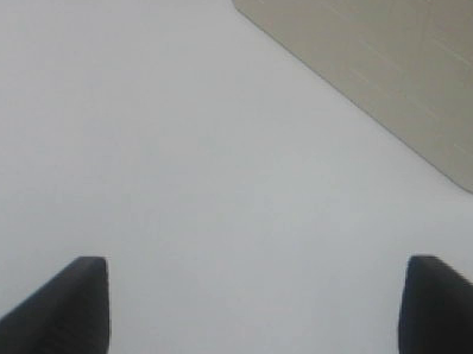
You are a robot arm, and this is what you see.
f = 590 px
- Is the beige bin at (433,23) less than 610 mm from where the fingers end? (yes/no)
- Yes.
